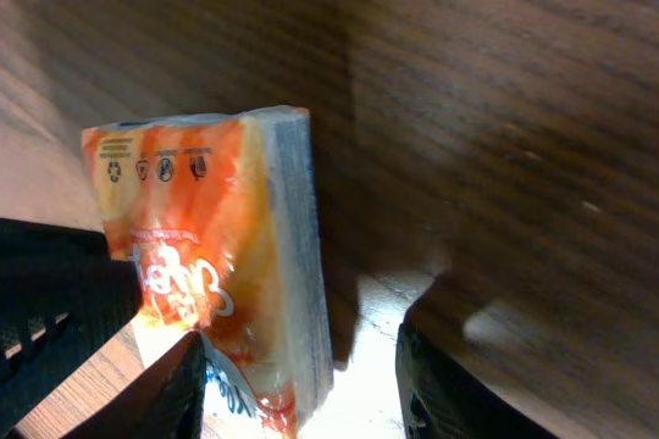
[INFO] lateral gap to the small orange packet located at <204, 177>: Left 1.6 centimetres
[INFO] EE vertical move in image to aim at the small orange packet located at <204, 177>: Up
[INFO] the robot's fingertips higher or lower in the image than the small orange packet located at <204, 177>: Lower
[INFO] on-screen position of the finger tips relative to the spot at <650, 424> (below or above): Above
